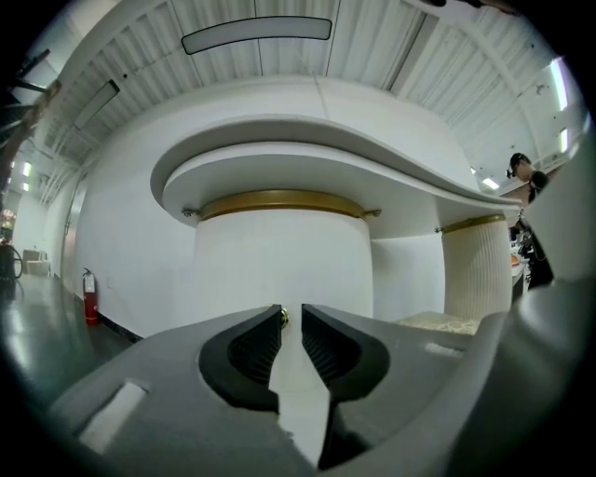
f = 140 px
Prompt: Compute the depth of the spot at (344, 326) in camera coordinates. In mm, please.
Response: 73 mm

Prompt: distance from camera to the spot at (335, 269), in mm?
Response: 161 mm

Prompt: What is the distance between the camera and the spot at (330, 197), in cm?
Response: 18.3 cm

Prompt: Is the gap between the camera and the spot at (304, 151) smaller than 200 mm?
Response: yes

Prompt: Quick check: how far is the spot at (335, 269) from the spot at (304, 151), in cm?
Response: 13.0 cm

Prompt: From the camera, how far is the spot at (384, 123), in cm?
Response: 92.4 cm

